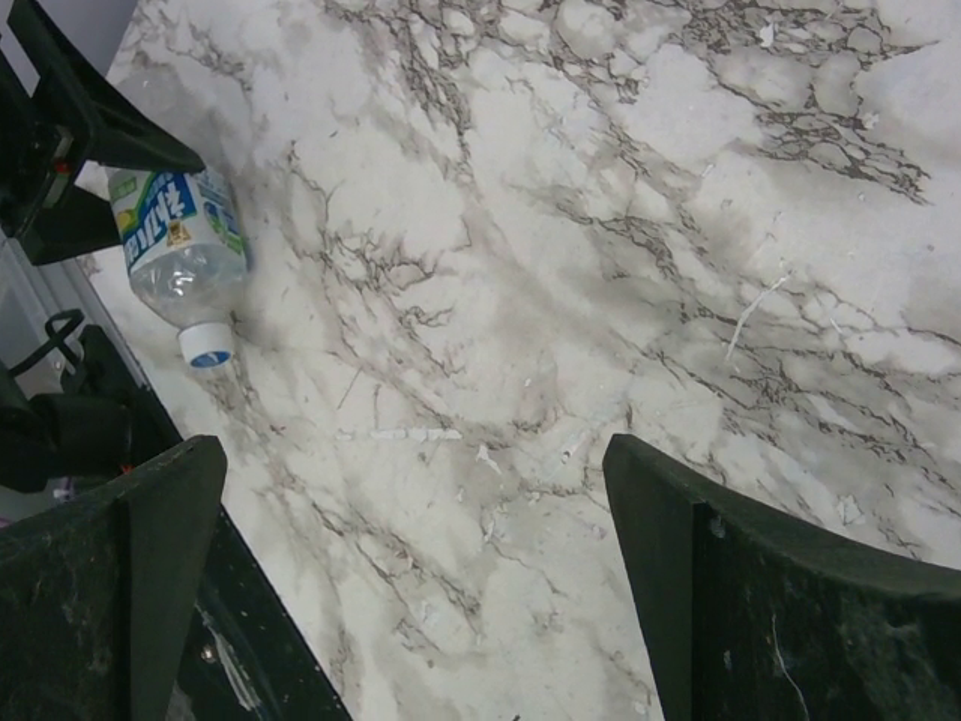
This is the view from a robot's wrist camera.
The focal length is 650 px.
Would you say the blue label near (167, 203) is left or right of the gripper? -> left
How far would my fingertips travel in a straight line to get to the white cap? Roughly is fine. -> ~11 inches
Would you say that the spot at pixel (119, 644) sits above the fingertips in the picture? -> no
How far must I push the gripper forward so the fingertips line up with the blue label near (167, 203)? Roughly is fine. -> ~10 inches
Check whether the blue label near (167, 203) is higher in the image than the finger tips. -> yes
